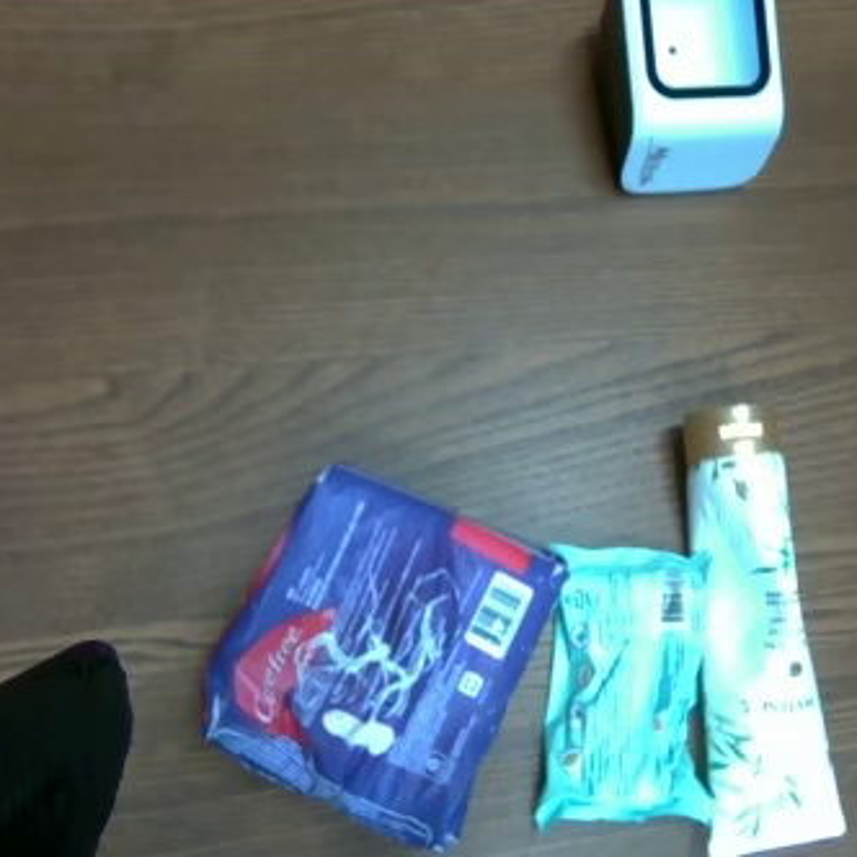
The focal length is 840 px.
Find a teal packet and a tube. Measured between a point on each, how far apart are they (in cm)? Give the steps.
Teal packet: at (620, 778), depth: about 37.7 cm
Tube: at (765, 716), depth: about 38.9 cm
Difference in the image plane: about 7.2 cm
Depth difference = 38.9 - 37.7 = 1.2 cm
Straight-line distance = sqrt(difference in the image plane^2 + depth difference^2) = sqrt(7.2^2 + 1.2^2) = 7.3 cm
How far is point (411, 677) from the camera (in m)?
0.34
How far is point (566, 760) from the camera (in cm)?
38.4
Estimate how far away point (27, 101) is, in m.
0.45
